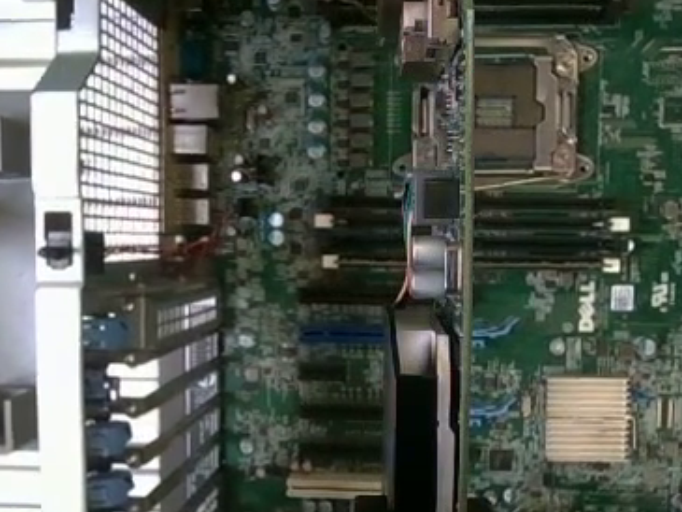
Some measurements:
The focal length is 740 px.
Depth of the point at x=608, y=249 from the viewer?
36.8 cm

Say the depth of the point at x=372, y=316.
38.7 cm

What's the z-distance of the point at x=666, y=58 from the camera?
36.9 cm

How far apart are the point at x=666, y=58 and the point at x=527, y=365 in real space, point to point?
17.0 cm

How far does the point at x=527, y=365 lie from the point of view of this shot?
38.1 cm

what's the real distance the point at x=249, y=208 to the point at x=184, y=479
14.1 cm

